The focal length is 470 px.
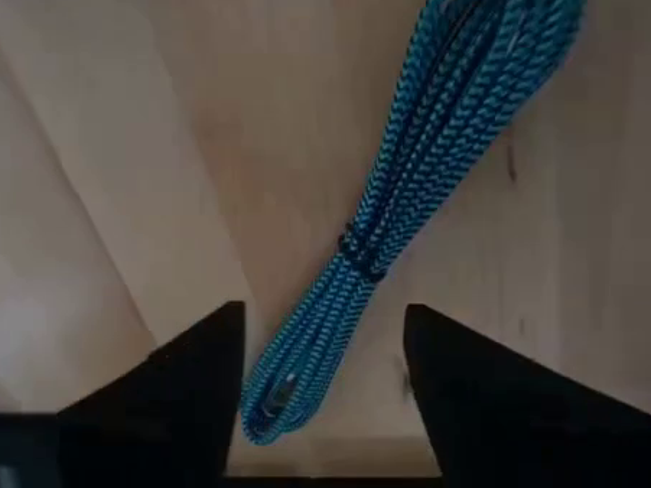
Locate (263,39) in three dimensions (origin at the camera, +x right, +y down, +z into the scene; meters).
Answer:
(-0.015, -0.050, 0.114)

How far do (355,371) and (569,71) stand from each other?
106mm

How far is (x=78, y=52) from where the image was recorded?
0.119 metres

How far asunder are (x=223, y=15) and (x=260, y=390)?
11.6 cm

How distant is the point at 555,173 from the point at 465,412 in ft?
0.226

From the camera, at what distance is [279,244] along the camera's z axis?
142 mm

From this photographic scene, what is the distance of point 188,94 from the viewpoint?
0.122 m

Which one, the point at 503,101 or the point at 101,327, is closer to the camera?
the point at 503,101

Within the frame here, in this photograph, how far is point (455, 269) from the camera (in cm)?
13.6

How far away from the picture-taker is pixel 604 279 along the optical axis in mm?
138

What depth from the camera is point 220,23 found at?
11.3cm

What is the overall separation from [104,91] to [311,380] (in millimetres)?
107

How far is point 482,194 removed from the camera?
0.124m

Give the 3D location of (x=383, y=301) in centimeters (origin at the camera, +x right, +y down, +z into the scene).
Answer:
(1.7, 1.7, 14.4)

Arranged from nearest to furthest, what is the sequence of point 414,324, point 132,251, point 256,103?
point 414,324 < point 256,103 < point 132,251

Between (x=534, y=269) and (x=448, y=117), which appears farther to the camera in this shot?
(x=534, y=269)

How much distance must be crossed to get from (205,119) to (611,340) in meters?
0.137

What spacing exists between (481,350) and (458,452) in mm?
18

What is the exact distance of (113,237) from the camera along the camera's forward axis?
0.147 meters

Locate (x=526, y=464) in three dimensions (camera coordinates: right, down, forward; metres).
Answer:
(0.027, 0.030, 0.065)

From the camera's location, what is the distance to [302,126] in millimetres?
124

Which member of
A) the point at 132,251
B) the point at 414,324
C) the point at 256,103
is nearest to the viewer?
the point at 414,324

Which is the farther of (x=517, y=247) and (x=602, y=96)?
(x=517, y=247)
